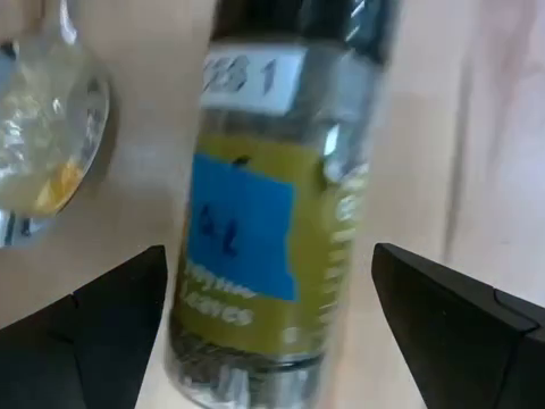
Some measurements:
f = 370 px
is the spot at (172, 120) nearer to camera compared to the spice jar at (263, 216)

no

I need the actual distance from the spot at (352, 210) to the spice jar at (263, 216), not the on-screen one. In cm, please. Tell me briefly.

Straight-line distance, the spot at (352, 210) to the spice jar at (263, 216): 2.0 cm.

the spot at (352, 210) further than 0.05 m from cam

yes

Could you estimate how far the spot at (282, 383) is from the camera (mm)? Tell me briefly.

The distance from the camera to the spot at (282, 383) is 83 mm.

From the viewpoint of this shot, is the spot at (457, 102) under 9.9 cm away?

no

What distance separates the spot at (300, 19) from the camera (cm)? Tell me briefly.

The distance between the lens and the spot at (300, 19) is 7.2 cm.

